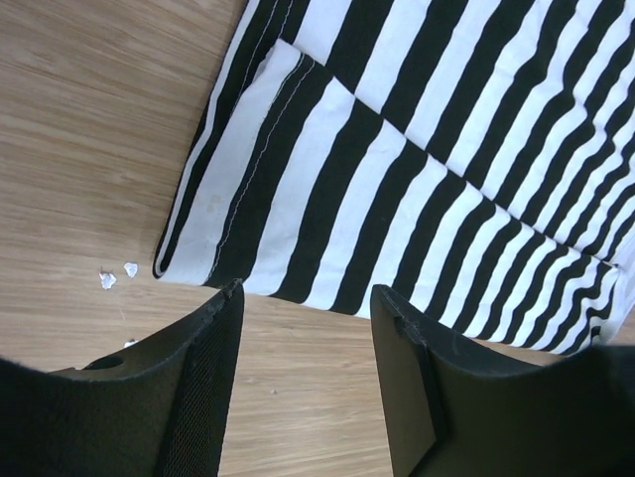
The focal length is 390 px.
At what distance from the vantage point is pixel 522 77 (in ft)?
0.746

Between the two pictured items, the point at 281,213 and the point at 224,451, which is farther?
the point at 224,451

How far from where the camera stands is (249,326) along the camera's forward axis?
0.211 meters

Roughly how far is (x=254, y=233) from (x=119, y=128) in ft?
0.230

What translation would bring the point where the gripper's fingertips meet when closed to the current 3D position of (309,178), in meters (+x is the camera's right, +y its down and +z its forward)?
(-0.001, -0.048, 0.039)

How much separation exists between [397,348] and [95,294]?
0.435 ft

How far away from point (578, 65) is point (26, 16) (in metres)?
0.290

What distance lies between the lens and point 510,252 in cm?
28.8

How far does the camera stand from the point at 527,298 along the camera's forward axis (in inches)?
12.74

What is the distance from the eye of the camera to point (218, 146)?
0.155m

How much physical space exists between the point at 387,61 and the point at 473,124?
2.85 inches

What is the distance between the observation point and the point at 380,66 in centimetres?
18.3

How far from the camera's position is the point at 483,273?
0.924 feet

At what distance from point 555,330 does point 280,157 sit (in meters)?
0.325

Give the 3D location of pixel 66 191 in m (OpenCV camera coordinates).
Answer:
(-0.094, -0.019, 0.145)

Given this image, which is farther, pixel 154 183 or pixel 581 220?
pixel 581 220

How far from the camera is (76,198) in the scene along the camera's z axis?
147 mm

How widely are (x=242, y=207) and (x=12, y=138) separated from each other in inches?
3.33

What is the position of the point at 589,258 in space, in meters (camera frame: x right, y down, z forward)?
(0.245, 0.016, 0.348)

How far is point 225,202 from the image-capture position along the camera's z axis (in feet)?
0.547

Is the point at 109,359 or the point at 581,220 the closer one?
the point at 109,359

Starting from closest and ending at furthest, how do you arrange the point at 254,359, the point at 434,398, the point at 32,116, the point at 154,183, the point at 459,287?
the point at 434,398
the point at 32,116
the point at 154,183
the point at 254,359
the point at 459,287

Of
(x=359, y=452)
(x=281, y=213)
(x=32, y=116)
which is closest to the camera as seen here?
(x=32, y=116)

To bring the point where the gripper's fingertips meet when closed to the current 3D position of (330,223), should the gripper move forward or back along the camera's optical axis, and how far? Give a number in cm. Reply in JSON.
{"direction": "forward", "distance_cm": 5.5}

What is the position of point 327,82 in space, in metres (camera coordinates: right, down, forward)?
(0.004, -0.068, 0.168)

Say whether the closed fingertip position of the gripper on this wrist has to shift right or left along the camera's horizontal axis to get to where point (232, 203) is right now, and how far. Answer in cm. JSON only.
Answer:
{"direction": "left", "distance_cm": 3.4}

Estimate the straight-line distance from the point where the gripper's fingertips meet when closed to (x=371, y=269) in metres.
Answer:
0.084
